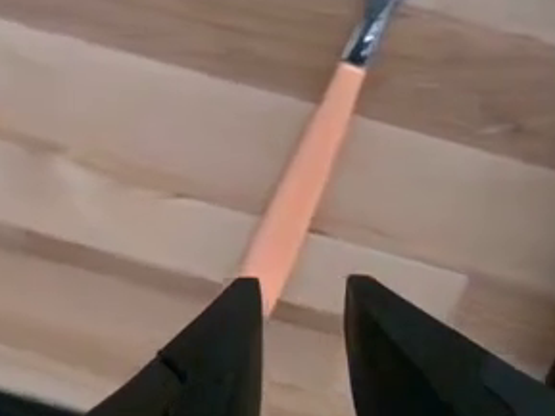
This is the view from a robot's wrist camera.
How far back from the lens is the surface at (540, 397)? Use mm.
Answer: about 66 mm
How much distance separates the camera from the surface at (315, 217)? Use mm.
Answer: about 265 mm
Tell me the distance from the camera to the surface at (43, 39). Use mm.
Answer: about 242 mm
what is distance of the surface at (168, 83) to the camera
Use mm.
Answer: about 245 mm
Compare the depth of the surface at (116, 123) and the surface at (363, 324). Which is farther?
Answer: the surface at (116, 123)
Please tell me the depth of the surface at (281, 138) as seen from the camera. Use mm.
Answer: about 251 mm
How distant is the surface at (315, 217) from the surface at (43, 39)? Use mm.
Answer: about 132 mm
